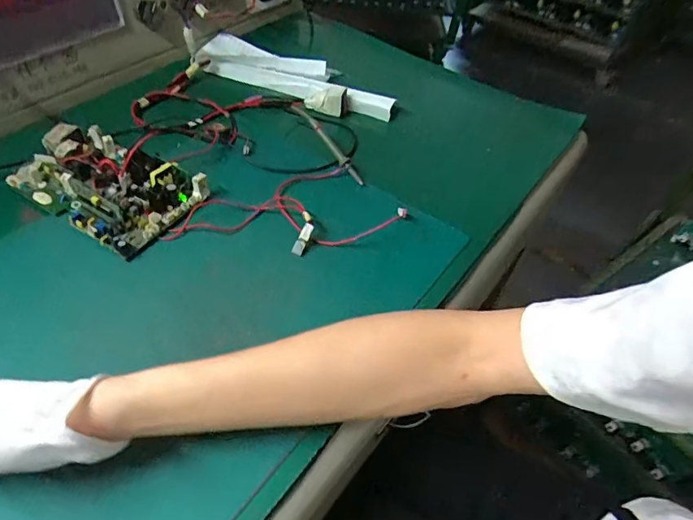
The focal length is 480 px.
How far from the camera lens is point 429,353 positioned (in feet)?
1.051

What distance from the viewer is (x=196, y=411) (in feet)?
0.975

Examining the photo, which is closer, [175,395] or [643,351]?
[643,351]

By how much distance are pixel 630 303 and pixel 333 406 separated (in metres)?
0.185

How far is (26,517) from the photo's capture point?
0.284 m

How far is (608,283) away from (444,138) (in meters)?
0.525

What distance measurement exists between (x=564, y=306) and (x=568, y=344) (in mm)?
24

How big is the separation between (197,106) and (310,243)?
313mm

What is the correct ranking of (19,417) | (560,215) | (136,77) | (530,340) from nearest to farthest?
(19,417)
(530,340)
(136,77)
(560,215)

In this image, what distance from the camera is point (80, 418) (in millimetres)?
265

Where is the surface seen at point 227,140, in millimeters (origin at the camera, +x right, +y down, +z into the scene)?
(-148, -148, 582)

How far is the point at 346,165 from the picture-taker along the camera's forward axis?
1.878ft

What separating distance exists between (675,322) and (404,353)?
0.481 feet

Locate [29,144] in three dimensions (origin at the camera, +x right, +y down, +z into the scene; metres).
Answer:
(-0.417, -0.152, 0.593)

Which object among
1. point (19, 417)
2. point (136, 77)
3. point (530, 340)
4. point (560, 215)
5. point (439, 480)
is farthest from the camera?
point (560, 215)

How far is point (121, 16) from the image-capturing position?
0.655 m

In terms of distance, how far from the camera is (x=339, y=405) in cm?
31.9

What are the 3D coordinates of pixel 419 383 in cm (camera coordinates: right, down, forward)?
(4.8, 8.3, 32.3)

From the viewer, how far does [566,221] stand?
4.761 ft

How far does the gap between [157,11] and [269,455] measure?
65.7 centimetres

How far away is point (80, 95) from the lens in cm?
63.4

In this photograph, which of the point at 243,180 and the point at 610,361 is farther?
the point at 243,180
